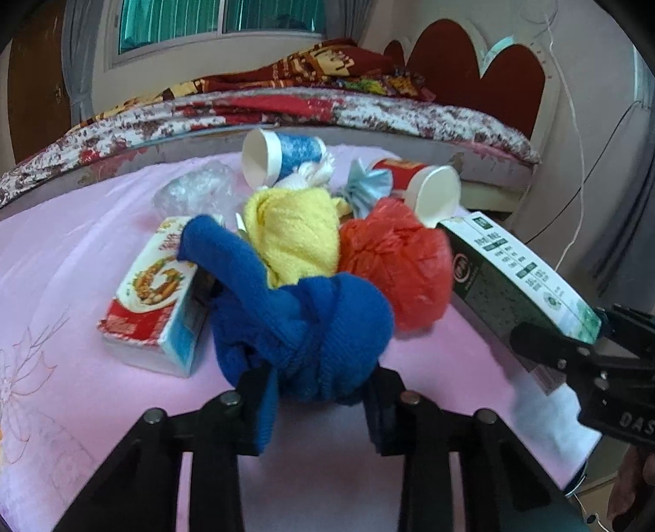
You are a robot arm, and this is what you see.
Distance, the blue cup at (280, 155) to the crumpled red plastic bag at (396, 264)? Roughly is fine.
Answer: ~19 centimeters.
which one is more distant the crumpled pale-blue-and-white wrapper at (366, 187) or the yellow cloth at (293, 238)
Answer: The crumpled pale-blue-and-white wrapper.
Now determine: the blue cup at (280, 155) or the knotted blue cloth at (302, 320), which is farther from the camera?
Answer: The blue cup.
Is the red-and-white food box at (149, 299) in front of the red cup at (422, 183), as seen from the camera? True or false?
Answer: True.
For this image, determine the depth of the crumpled red plastic bag at (396, 264). Roughly is fine.
Answer: ~13 centimeters.
Estimate the true distance between the bed at (370, 110) and the knotted blue cloth at (302, 320). Roughly is fine.
Answer: ~55 centimeters.
